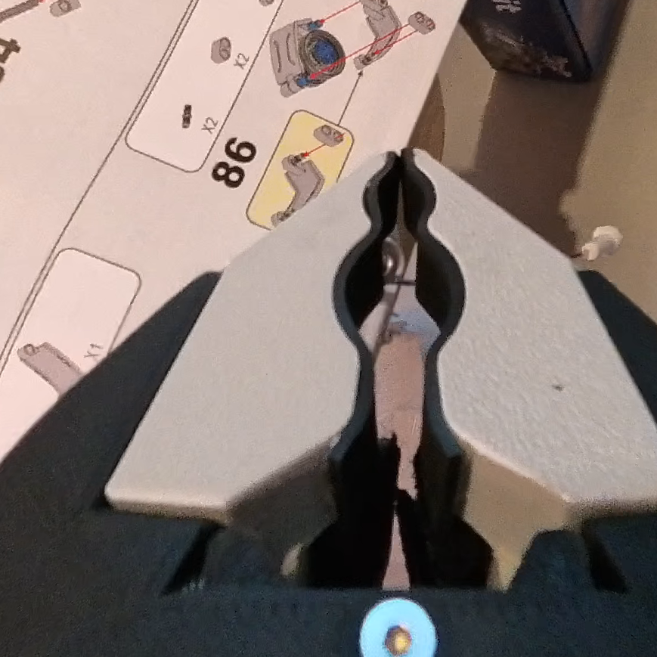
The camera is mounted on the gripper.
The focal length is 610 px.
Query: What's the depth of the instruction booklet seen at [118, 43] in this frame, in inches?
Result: 5.7 in or so.
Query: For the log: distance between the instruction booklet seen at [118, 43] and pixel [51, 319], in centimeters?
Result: 6.8 cm
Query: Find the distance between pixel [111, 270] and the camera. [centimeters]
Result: 15.4 cm.
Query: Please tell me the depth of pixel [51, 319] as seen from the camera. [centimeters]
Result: Around 15.6 cm.
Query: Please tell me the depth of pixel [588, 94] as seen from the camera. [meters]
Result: About 0.286 m.
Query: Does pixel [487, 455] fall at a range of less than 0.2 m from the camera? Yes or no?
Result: Yes.
